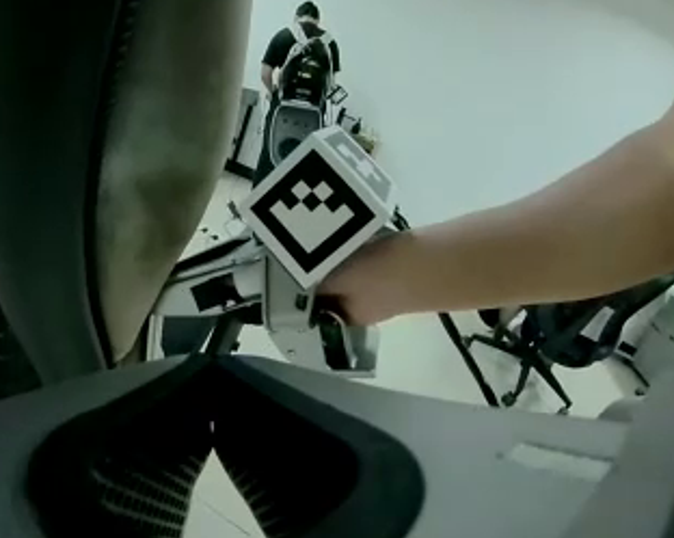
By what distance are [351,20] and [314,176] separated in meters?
2.788

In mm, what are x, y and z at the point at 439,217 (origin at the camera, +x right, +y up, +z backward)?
(835, 393, -2759)

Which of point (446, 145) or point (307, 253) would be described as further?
point (446, 145)

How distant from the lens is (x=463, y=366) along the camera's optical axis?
1.692 m

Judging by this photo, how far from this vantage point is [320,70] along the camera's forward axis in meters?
1.808

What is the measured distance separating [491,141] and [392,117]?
30.88 inches

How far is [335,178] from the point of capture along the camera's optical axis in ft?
0.636

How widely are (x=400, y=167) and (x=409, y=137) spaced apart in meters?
0.247

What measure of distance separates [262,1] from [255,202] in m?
3.050

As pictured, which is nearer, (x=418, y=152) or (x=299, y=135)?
(x=299, y=135)

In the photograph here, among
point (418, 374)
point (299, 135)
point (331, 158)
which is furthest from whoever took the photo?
point (299, 135)

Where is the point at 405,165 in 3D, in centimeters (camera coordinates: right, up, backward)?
(57.1, 80.0, -265.0)

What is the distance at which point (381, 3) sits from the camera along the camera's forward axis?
215.9 centimetres

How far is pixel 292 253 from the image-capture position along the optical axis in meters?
0.203

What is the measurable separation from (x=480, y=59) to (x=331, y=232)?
2.780 meters

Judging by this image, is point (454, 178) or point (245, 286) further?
point (454, 178)

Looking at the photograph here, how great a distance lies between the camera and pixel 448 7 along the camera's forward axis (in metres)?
2.120

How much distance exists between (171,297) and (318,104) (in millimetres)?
1961

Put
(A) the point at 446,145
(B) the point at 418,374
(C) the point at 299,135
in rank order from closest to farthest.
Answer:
(B) the point at 418,374
(C) the point at 299,135
(A) the point at 446,145

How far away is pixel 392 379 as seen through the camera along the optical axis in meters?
1.391

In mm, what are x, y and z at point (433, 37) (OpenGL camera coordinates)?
(866, 1674, -2232)

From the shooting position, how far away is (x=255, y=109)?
8.528ft

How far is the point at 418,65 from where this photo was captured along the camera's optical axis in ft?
7.662
